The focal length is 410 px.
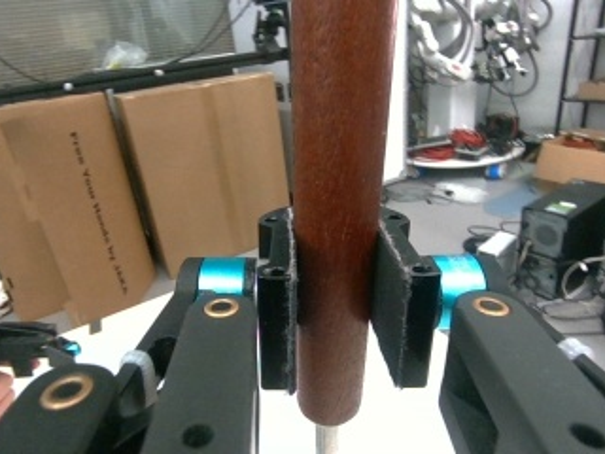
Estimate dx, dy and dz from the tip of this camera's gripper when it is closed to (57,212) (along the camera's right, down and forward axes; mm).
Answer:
(-866, -56, 1294)

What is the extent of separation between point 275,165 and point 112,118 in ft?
2.81

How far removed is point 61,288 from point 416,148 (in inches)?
97.94

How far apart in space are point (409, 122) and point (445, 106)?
27.6 cm

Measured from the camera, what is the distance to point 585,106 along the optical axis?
289.5 cm

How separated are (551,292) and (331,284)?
185.9 centimetres

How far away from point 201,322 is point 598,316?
190.6 cm

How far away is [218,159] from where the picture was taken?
205.4cm

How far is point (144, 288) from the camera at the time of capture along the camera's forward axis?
6.543ft

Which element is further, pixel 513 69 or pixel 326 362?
pixel 513 69

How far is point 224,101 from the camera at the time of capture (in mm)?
1988

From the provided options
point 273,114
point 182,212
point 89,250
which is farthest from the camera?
point 273,114

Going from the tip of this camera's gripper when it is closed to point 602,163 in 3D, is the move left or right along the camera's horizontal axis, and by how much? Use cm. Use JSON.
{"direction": "right", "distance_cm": 158.8}

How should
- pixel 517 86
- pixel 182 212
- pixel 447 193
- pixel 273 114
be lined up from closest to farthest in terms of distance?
pixel 182 212 < pixel 273 114 < pixel 447 193 < pixel 517 86

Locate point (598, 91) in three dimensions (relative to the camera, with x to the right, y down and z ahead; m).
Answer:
(1.874, -0.858, 2.656)

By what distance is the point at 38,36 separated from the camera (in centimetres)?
232.4

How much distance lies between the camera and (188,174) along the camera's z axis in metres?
1.98

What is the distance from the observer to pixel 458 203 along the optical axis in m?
2.66

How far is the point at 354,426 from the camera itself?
46.2cm

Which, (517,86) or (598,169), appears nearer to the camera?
(598,169)

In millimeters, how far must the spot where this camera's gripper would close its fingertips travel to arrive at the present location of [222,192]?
2059

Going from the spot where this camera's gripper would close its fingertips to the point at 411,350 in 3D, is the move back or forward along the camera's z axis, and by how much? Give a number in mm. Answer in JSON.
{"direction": "back", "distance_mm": 30}

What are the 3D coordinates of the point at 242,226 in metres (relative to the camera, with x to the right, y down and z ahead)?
(-0.330, -0.006, 2.264)

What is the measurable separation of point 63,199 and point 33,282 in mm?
518

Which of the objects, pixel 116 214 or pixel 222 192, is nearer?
pixel 116 214

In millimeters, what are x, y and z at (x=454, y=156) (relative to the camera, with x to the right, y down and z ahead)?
(1100, -515, 3014)

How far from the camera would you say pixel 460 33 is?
112.02 inches
